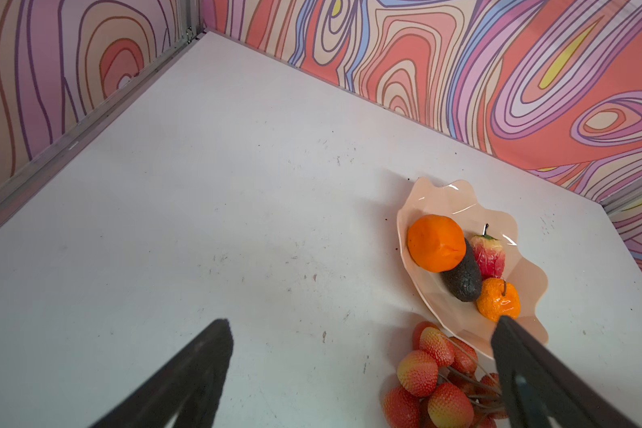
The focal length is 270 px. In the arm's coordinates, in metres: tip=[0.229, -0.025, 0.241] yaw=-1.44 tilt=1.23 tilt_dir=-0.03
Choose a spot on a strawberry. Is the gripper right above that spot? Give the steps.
Strawberry: at (400, 403)
Spot straight below the gripper: (255, 403)
Gap right in the picture ~ 0.134 m
Gap up in the picture ~ 0.000 m
Picture right, in the arm's axes = (cos(yaw), sin(yaw)) = (cos(-1.44), sin(-1.44)) = (0.130, -0.991)
Picture up, in the arm's axes = (-sin(yaw), cos(yaw)) = (0.991, 0.130)
Move = gap right * picture right + gap up * picture up = 0.134 * (0.130, -0.991) + 0.000 * (0.991, 0.130) = (0.017, -0.133) m
Goal = tip + move = (0.229, -0.025) + (0.017, -0.133) = (0.246, -0.158) m
Distance to move = sqrt(0.017**2 + (-0.133)**2) = 0.134 m
Lined up (within 0.02 m)? 0.134 >= 0.02, so no
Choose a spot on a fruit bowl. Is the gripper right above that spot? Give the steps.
Fruit bowl: at (450, 200)
Spot straight below the gripper: (255, 403)
Gap right in the picture ~ 0.258 m
Gap up in the picture ~ 0.262 m
Picture right, in the arm's axes = (cos(yaw), sin(yaw)) = (cos(-1.44), sin(-1.44)) = (0.130, -0.991)
Picture up, in the arm's axes = (-sin(yaw), cos(yaw)) = (0.991, 0.130)
Move = gap right * picture right + gap up * picture up = 0.258 * (0.130, -0.991) + 0.262 * (0.991, 0.130) = (0.293, -0.222) m
Goal = tip + move = (0.229, -0.025) + (0.293, -0.222) = (0.522, -0.247) m
Distance to move = sqrt(0.293**2 + (-0.222)**2) = 0.368 m
Lined up (within 0.02 m)? 0.368 >= 0.02, so no
